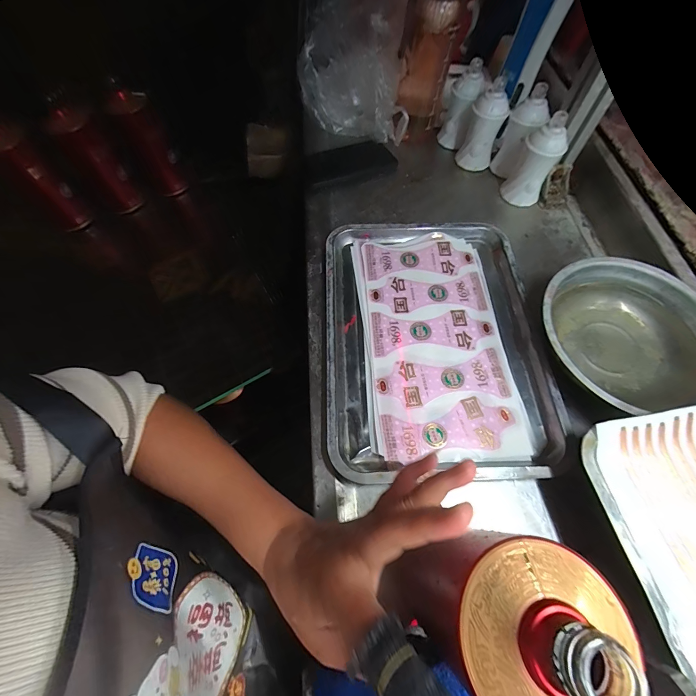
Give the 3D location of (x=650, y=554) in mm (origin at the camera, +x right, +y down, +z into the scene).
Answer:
(249, 170, 270)

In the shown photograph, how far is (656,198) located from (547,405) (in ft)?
1.282

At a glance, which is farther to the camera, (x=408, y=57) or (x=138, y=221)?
(x=138, y=221)

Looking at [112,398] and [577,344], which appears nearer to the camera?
[112,398]

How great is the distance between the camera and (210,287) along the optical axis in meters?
0.627

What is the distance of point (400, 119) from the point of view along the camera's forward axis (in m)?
0.559

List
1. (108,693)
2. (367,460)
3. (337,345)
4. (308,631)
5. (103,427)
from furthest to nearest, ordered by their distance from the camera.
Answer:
(337,345) → (367,460) → (103,427) → (308,631) → (108,693)

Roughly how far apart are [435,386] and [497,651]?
0.258 meters

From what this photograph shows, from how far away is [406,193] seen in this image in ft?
1.799

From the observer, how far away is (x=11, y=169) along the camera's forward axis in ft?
2.032

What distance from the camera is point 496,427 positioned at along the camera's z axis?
35.8 cm

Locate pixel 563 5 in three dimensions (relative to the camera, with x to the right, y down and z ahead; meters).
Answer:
(0.345, -0.548, 0.524)

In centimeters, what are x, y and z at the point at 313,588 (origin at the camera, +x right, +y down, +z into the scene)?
(-2.1, 14.7, 20.0)

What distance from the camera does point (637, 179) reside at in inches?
19.74

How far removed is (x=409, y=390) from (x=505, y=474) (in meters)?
0.126

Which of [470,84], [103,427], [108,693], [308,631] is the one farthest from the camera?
[470,84]

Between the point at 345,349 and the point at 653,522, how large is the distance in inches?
12.81

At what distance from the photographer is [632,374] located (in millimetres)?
388

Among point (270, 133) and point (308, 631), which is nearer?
point (308, 631)

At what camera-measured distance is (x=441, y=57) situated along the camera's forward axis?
48.7 cm

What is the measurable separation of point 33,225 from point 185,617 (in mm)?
975

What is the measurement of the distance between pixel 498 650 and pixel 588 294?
1.368 feet

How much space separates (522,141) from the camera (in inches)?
19.46
